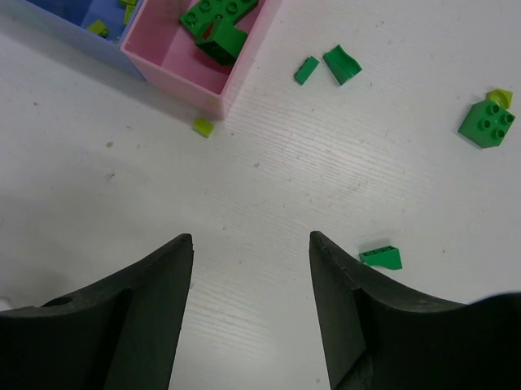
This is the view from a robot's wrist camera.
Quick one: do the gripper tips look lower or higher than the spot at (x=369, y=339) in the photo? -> Higher
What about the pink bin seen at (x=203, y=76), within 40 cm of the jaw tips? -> Yes
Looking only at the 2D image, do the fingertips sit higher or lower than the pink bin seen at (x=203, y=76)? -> Lower
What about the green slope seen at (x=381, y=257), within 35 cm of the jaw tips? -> Yes
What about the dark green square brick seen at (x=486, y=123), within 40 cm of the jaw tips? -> Yes
